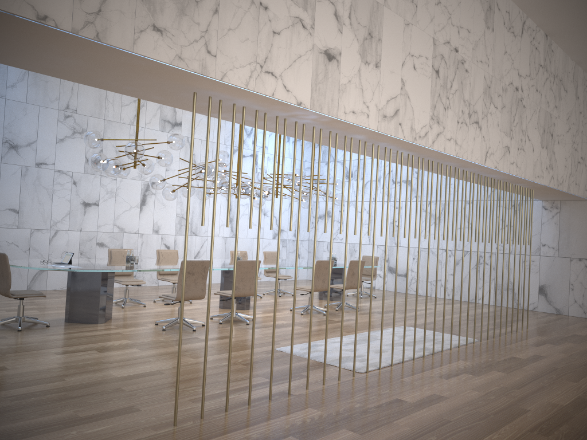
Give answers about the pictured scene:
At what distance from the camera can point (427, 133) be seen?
18.7 ft

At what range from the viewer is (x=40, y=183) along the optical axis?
1034cm

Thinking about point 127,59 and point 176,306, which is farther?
point 176,306

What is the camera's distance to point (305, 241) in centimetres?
1615

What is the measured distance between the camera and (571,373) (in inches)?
232

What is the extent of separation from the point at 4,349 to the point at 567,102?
9.78 meters

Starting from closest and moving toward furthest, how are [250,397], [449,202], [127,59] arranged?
[127,59]
[250,397]
[449,202]

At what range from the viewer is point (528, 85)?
7.95 meters

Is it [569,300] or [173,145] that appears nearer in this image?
[173,145]

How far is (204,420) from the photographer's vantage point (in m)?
3.84

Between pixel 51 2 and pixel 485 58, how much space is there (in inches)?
223

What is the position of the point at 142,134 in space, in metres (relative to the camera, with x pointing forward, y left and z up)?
(11.96, 3.55, 2.02)

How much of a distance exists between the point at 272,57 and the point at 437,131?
2649 millimetres

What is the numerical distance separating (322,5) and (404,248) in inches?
402

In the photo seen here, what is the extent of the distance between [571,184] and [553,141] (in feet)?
4.27

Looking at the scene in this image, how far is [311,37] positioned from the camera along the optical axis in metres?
4.28

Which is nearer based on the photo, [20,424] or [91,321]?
[20,424]

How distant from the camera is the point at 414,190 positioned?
1375 cm

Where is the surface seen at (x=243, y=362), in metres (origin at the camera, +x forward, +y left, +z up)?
(5.60, 0.55, -1.57)

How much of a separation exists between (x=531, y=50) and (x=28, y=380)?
8.12 meters

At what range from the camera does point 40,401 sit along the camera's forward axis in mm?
4041

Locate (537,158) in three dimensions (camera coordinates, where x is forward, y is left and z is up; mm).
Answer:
(8298, -3981, 1006)

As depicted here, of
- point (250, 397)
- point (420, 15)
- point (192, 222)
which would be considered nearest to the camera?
point (250, 397)
